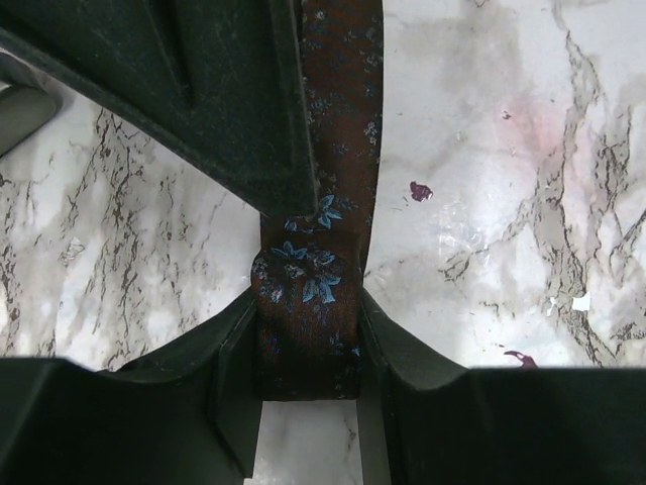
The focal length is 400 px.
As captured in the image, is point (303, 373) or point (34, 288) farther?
point (34, 288)

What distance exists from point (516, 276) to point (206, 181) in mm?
129

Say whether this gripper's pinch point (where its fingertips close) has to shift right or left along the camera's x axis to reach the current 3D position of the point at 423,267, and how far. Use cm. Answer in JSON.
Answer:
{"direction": "right", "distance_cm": 4.5}

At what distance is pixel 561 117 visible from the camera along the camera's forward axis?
0.539 ft

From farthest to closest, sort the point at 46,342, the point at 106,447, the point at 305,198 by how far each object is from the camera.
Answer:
the point at 46,342, the point at 305,198, the point at 106,447

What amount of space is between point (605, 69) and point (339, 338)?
0.541 ft

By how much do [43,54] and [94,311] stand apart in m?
0.11

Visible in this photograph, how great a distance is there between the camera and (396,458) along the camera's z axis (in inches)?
2.59

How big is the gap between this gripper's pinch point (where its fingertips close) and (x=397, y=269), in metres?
0.04

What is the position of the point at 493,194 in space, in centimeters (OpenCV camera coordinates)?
(6.8, -2.1, 16.0)

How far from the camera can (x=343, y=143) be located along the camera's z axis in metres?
0.15

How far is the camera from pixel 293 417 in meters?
0.15

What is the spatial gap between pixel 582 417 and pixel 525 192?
146mm

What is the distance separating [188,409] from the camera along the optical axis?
6.3cm

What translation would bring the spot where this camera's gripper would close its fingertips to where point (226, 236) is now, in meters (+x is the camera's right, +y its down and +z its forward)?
(-0.033, -0.023, 0.008)

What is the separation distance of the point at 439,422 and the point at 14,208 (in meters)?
0.18

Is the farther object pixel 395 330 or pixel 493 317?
pixel 493 317

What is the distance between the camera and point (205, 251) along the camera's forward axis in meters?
0.16

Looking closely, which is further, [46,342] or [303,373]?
[46,342]

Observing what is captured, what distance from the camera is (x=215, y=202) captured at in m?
0.16

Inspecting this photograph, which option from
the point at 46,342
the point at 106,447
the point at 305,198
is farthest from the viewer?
the point at 46,342

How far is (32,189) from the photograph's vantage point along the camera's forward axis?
0.525ft

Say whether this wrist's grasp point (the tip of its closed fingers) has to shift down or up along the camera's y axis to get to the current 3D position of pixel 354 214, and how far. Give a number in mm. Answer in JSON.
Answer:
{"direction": "up", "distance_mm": 31}

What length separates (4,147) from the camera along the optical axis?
0.517 ft

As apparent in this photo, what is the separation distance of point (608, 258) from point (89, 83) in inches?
7.12

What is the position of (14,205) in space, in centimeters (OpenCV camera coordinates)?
(-12.7, -1.7, 15.9)

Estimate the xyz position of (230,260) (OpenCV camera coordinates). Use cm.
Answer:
(-3.7, 0.5, 15.6)
